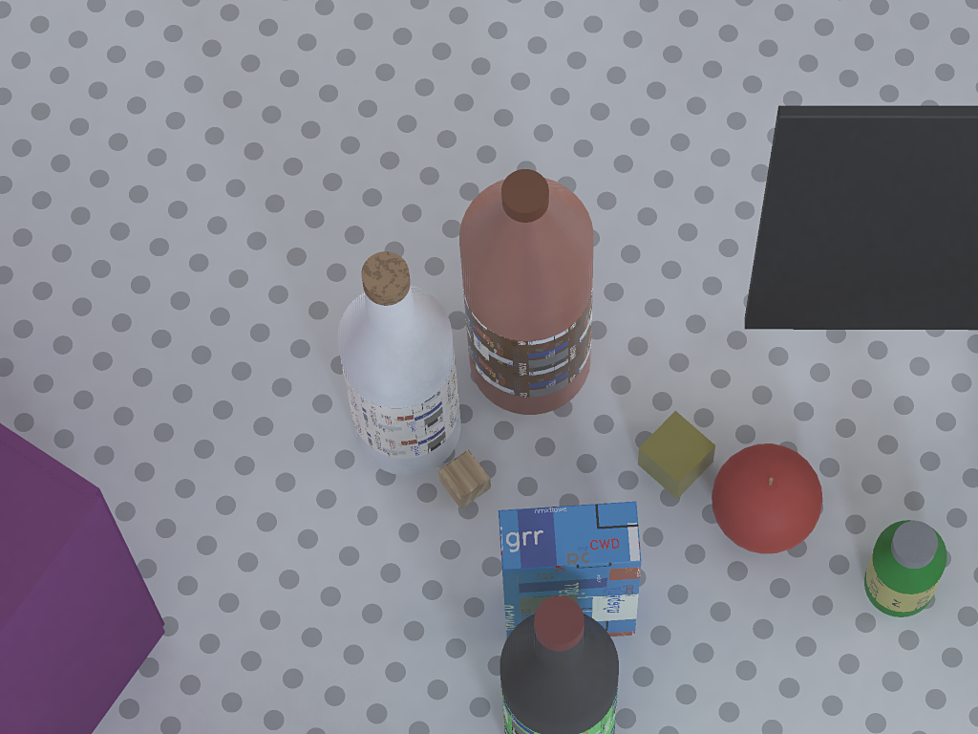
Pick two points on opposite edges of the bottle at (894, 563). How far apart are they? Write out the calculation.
True span ≈ 4.9 cm
Endpoints: (871, 554), (938, 581)
Apparent span = √((938 - 871)² + (581 - 554)²) = 72 px
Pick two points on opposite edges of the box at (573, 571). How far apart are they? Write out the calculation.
True span ≈ 9.0 cm
Endpoints: (502, 576), (640, 567)
Apparent span = √((640 - 502)² + (576 - 567)²) = 138 px
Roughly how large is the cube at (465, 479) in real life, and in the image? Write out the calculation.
True span ≈ 3.0 cm
Endpoints: (452, 461), (477, 496)
Apparent span = √((477 - 452)² + (496 - 461)²) = 43 px
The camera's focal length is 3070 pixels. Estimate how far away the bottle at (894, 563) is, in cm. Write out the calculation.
Distance = focal length · true span / apparent span = 3070 · 4.9 / 72 = 208.9 cm
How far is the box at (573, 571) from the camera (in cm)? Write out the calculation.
Distance = focal length · true span / apparent span = 3070 · 9.0 / 138 = 200.2 cm
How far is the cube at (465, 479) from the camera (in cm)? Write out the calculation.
Distance = focal length · true span / apparent span = 3070 · 3.0 / 43 = 214.2 cm
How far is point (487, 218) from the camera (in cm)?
196.8
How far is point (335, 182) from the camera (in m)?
2.270
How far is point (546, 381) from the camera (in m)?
2.143
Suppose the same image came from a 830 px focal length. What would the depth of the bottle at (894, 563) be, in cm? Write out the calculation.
Distance = focal length · true span / apparent span = 830 · 4.9 / 72 = 56.5 cm
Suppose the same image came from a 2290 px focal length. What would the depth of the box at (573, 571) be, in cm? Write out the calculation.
Distance = focal length · true span / apparent span = 2290 · 9.0 / 138 = 149.3 cm
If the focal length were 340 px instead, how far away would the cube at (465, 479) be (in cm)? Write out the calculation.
Distance = focal length · true span / apparent span = 340 · 3.0 / 43 = 23.7 cm
